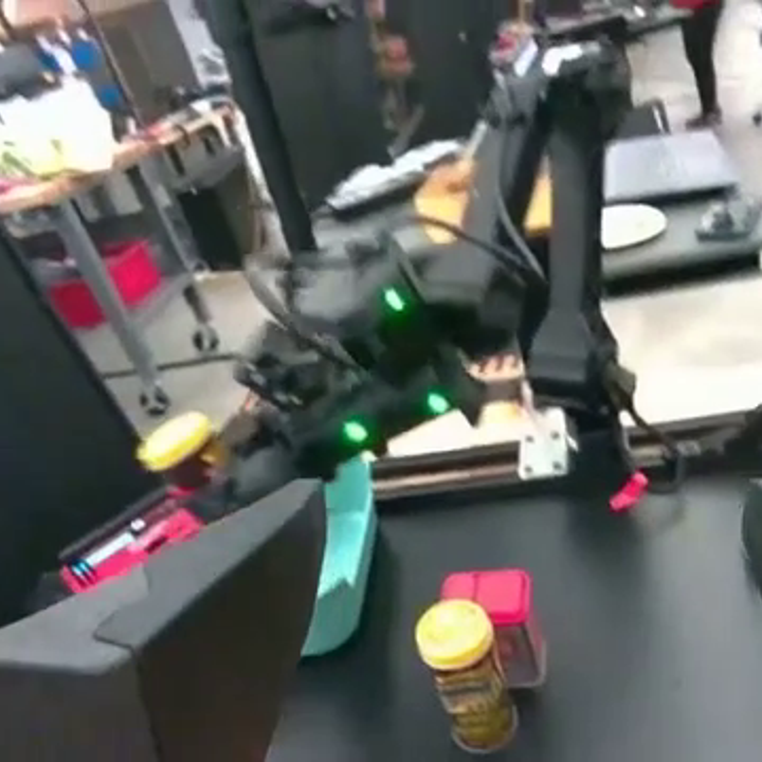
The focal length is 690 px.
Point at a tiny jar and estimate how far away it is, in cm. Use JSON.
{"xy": [454, 633], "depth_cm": 44.9}
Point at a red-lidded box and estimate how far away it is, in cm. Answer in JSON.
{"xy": [496, 589], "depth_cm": 50.7}
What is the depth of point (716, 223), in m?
1.02
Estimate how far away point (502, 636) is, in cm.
49.4
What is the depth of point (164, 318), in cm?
375.5
